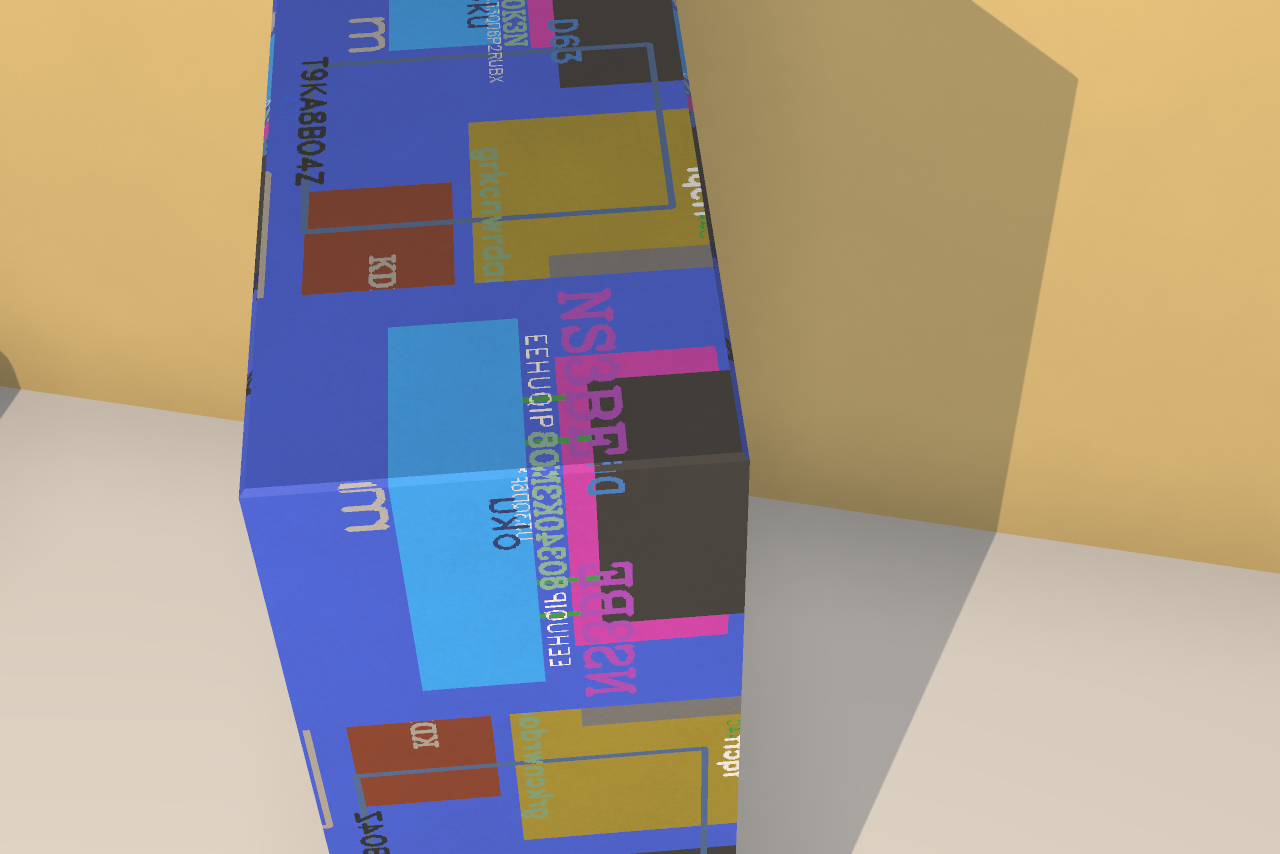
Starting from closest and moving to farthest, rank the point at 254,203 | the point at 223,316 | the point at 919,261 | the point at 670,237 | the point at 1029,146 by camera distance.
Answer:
the point at 670,237, the point at 1029,146, the point at 919,261, the point at 254,203, the point at 223,316

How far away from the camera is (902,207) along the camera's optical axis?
0.428m

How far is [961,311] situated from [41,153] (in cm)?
21.8

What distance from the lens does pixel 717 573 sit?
26.4 centimetres

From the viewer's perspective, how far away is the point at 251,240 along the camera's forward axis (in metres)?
0.477

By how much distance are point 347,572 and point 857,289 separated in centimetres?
21.5

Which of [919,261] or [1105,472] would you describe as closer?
[919,261]

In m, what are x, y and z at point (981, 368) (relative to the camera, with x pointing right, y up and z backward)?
(0.078, 0.013, -0.458)

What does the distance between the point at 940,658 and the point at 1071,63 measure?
0.493ft

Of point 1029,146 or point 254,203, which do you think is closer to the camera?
point 1029,146

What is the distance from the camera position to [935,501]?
495mm

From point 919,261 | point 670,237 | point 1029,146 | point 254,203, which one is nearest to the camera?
point 670,237

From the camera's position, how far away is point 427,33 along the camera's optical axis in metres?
0.307

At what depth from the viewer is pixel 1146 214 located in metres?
0.415

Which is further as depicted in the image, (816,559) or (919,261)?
(816,559)

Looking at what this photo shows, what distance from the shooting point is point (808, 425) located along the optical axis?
1.588ft

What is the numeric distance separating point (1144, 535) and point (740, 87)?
0.160 m

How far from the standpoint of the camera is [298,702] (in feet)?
0.910

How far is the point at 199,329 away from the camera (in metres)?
0.504

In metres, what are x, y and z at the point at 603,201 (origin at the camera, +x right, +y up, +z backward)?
(-0.005, 0.032, -0.280)

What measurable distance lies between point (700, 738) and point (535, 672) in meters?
0.030

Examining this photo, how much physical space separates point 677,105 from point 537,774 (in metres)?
0.101

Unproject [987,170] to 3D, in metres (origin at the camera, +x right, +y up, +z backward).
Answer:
(0.072, 0.053, -0.416)
